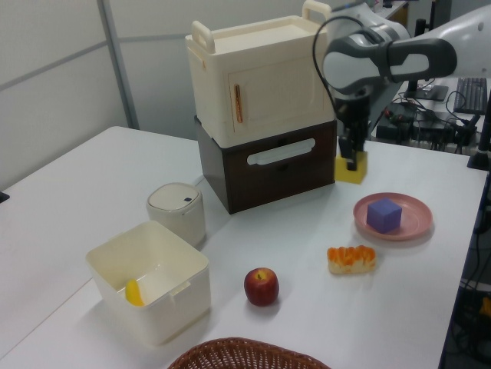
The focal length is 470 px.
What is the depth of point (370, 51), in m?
0.78
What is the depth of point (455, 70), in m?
0.71
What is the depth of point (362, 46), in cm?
81.2
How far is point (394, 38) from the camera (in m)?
0.85
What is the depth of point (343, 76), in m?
0.83
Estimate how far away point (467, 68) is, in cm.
69.9
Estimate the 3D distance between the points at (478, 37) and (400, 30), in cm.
21.6
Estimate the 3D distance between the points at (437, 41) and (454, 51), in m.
0.03
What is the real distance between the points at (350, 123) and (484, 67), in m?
0.36
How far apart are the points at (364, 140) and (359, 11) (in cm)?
30.9
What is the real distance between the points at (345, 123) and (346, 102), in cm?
4.5
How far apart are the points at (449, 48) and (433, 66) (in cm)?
3.3
